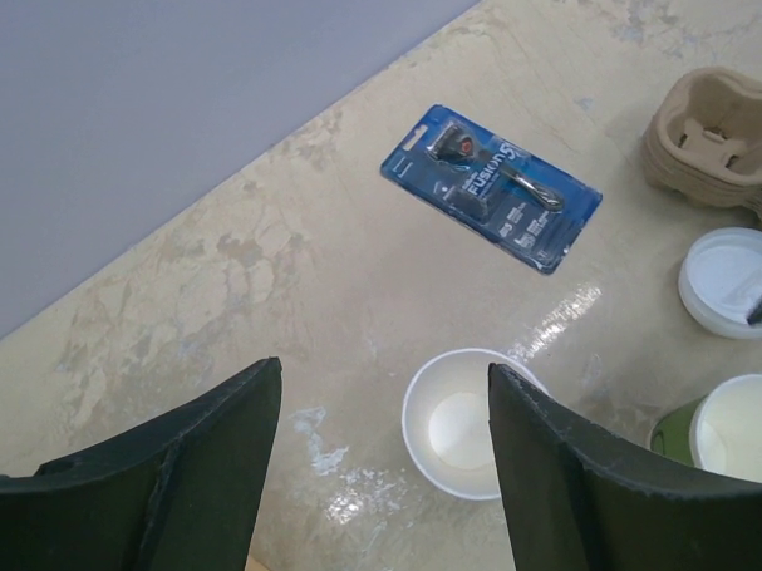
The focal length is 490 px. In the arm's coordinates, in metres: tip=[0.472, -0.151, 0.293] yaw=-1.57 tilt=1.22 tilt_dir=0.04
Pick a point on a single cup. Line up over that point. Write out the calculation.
Single cup: pixel (753, 427)
Going straight down, the gripper lands at: (416, 431)
Error right in the picture ~ 0.243 m
Error up in the picture ~ 0.008 m
Picture right, in the arm's axes = (cos(yaw), sin(yaw)) = (cos(-1.57), sin(-1.57)) = (0.001, -1.000)
Picture up, in the arm's axes = (-sin(yaw), cos(yaw)) = (1.000, 0.001)
Move = error right * picture right + error up * picture up = 0.243 * (0.001, -1.000) + 0.008 * (1.000, 0.001) = (0.008, -0.243) m
Target = tip + move = (0.472, -0.151) + (0.008, -0.243) = (0.480, -0.394) m
Length of the move = sqrt(0.008**2 + (-0.243)**2) = 0.243 m
Lined up already (within 0.02 m)? 0.243 >= 0.02, so no
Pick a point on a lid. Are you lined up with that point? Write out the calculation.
Lid: pixel (741, 279)
Going straight down, the gripper lands at: (416, 431)
Error right in the picture ~ 0.270 m
Error up in the picture ~ 0.130 m
Picture right, in the arm's axes = (cos(yaw), sin(yaw)) = (cos(-1.57), sin(-1.57)) = (0.001, -1.000)
Picture up, in the arm's axes = (-sin(yaw), cos(yaw)) = (1.000, 0.001)
Move = error right * picture right + error up * picture up = 0.270 * (0.001, -1.000) + 0.130 * (1.000, 0.001) = (0.130, -0.270) m
Target = tip + move = (0.472, -0.151) + (0.130, -0.270) = (0.602, -0.421) m
Length of the move = sqrt(0.130**2 + (-0.270)**2) = 0.300 m
Lined up (within 0.02 m)? 0.300 >= 0.02, so no
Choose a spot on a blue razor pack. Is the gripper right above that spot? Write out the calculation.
Blue razor pack: pixel (492, 186)
Going straight down, the gripper lands at: (416, 431)
Error right in the picture ~ 0.066 m
Error up in the picture ~ 0.225 m
Picture right, in the arm's axes = (cos(yaw), sin(yaw)) = (cos(-1.57), sin(-1.57)) = (0.001, -1.000)
Picture up, in the arm's axes = (-sin(yaw), cos(yaw)) = (1.000, 0.001)
Move = error right * picture right + error up * picture up = 0.066 * (0.001, -1.000) + 0.225 * (1.000, 0.001) = (0.225, -0.066) m
Target = tip + move = (0.472, -0.151) + (0.225, -0.066) = (0.697, -0.217) m
Length of the move = sqrt(0.225**2 + (-0.066)**2) = 0.234 m
Lined up (within 0.02 m)? 0.234 >= 0.02, so no
